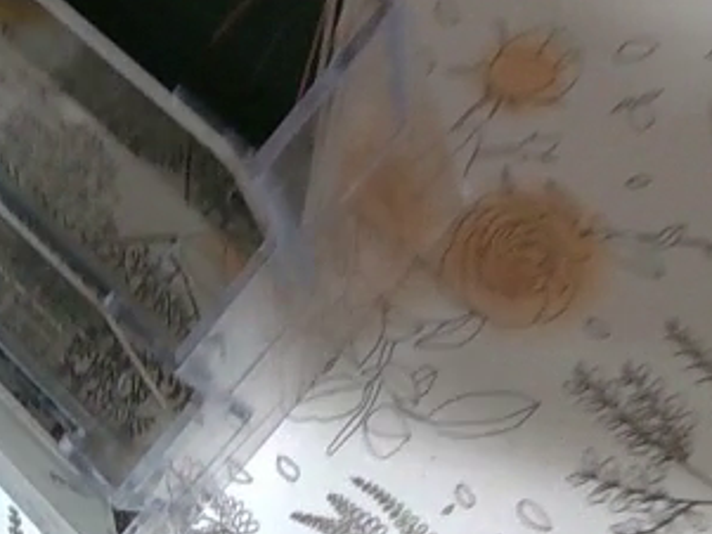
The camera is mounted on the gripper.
The distance from the camera to the point at (154, 294) is 194 mm.
The point at (698, 376) lies at roughly 172 mm from the camera.
The camera's distance to the point at (31, 362) comes out to 197 mm.
Compared with the point at (654, 487), the point at (93, 265) is farther from the lens by 26 mm.
The point at (209, 454) is at a depth of 187 mm.
The camera is separated from the point at (455, 308) by 182 mm.
Between the point at (698, 376) and the point at (455, 308), the distance is 47 mm.
